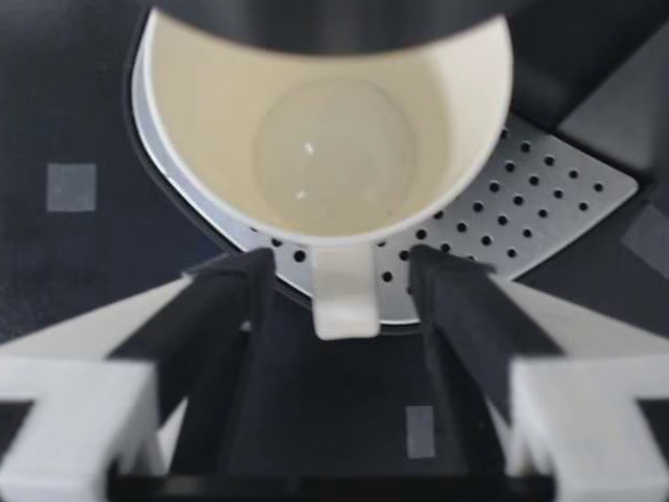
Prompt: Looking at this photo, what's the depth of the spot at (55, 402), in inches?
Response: 2.4

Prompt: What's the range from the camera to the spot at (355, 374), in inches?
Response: 10.0

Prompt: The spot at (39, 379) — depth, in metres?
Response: 0.065

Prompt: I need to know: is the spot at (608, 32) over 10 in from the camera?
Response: No

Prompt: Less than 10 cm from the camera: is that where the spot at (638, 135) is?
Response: No

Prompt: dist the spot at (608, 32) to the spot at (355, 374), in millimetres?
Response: 148

